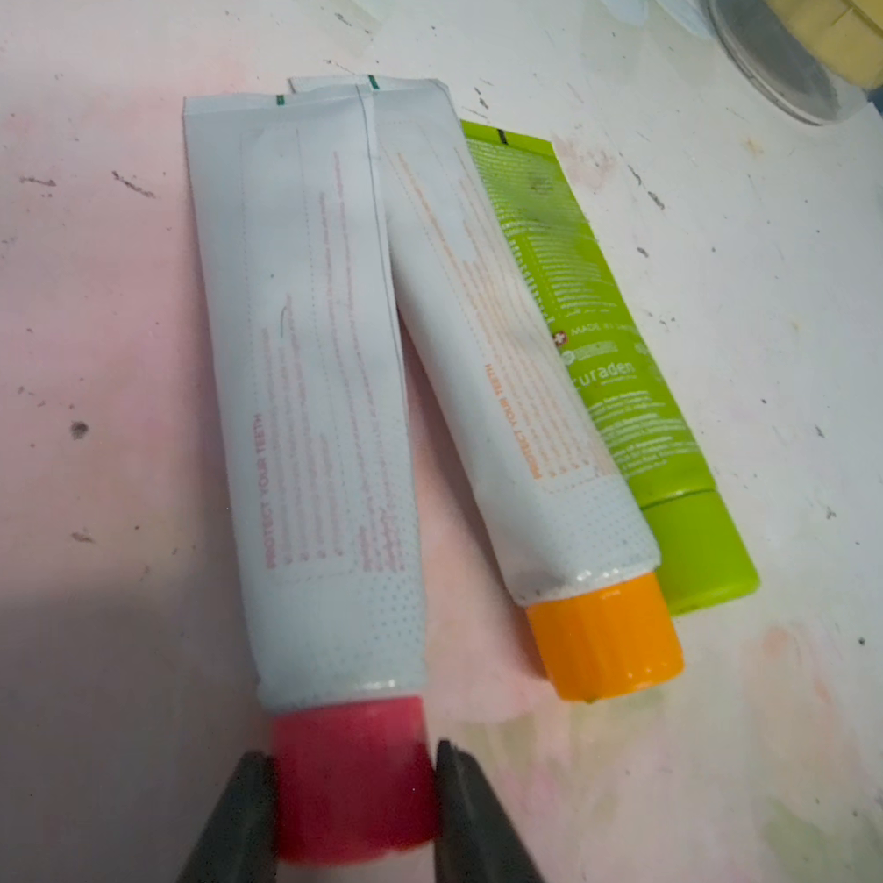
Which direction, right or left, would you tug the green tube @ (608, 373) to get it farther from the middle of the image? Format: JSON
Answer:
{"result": "right"}
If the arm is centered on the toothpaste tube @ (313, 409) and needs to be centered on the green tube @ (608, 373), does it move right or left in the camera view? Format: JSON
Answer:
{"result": "right"}
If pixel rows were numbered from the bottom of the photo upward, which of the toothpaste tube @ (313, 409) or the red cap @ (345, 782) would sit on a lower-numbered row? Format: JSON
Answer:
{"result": "the red cap"}
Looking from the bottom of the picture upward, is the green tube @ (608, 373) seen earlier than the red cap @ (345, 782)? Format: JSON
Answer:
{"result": "no"}
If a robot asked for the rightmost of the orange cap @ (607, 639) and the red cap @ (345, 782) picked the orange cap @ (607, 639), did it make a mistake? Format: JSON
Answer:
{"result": "no"}
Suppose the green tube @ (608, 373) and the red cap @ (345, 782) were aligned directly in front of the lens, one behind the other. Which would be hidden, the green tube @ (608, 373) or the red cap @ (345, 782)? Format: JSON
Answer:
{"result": "the green tube"}
